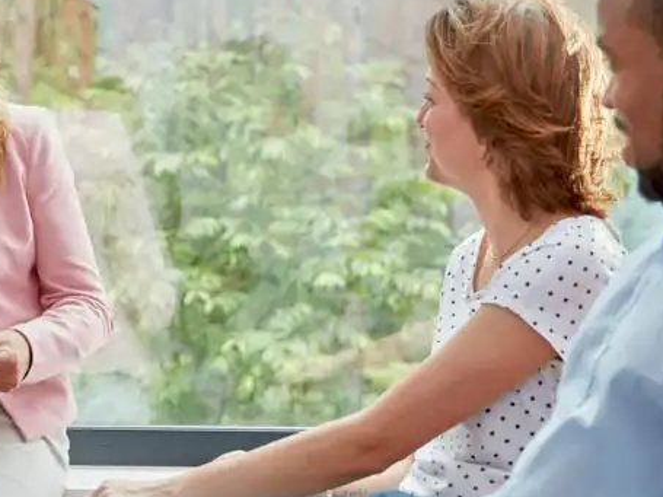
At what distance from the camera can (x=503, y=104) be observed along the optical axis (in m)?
1.84

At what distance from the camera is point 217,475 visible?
1.99 meters

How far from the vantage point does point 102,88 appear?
9.23 feet

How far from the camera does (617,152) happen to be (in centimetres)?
188

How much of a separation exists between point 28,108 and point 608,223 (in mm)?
897

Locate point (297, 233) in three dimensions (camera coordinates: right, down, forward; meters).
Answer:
(-0.05, -0.02, 2.81)

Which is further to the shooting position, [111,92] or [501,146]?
[111,92]

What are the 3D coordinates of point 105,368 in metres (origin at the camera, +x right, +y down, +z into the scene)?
(-0.35, 0.19, 2.82)

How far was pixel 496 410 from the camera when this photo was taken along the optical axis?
185 cm

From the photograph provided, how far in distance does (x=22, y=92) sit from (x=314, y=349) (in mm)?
605

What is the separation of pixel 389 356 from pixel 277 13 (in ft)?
1.84

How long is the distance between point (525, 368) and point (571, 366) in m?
0.32

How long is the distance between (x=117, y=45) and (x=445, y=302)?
98 cm

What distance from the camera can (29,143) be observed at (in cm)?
238

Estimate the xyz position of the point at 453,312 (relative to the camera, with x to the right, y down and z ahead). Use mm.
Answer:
(134, 71, 1992)

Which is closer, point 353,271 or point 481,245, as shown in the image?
point 481,245

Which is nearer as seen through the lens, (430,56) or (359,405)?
(430,56)

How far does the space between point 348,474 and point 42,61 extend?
115 centimetres

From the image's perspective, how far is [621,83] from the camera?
1.41 metres

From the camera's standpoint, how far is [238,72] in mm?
2821

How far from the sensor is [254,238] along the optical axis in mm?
2812
